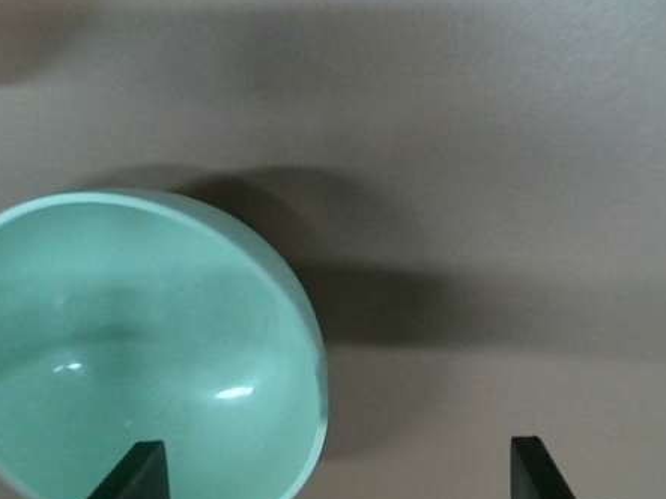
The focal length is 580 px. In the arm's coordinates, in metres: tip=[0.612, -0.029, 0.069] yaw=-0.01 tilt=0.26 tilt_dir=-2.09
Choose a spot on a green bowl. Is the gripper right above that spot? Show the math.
Green bowl: pixel (107, 320)
Where the gripper would land: (375, 314)
Offset right in the image: about -0.114 m
Offset up in the image: about -0.005 m
Image right, in the arm's axes = (cos(yaw), sin(yaw)) = (cos(-0.01), sin(-0.01)) = (1.000, -0.010)
Image up, in the arm's axes = (-sin(yaw), cos(yaw)) = (0.010, 1.000)
Move = offset right * image right + offset up * image up = -0.114 * (1.000, -0.010) + (-0.005) * (0.010, 1.000) = (-0.114, -0.004) m
New position = tip + move = (0.612, -0.029) + (-0.114, -0.004) = (0.498, -0.033) m
Distance to move = sqrt((-0.114)^2 + (-0.004)^2) = 0.114 m
Lined up (within 0.02 m)? 0.114 >= 0.02, so no
